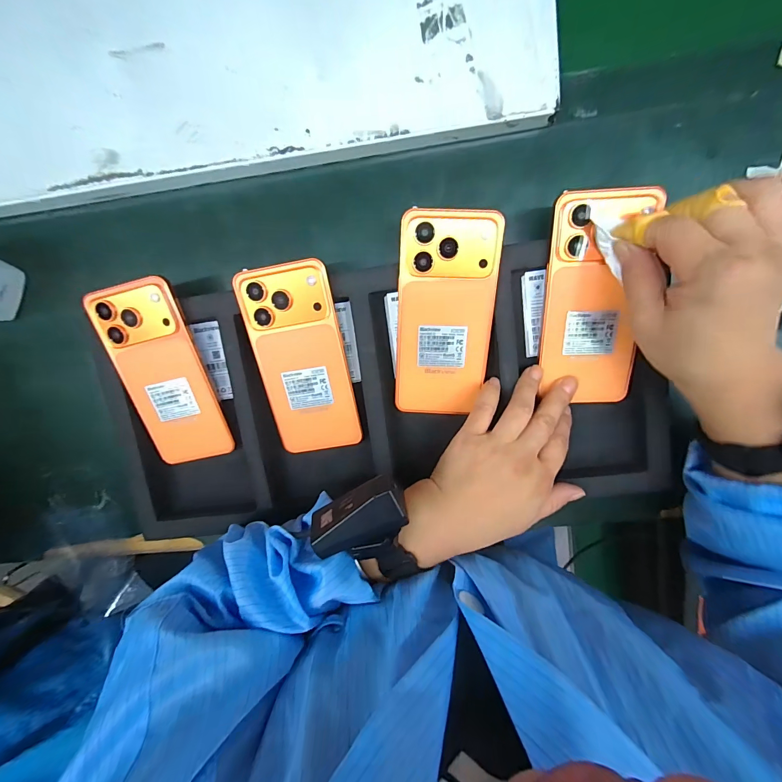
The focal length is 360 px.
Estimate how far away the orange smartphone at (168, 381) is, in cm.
31.4
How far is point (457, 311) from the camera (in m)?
0.285
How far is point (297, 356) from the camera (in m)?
0.302
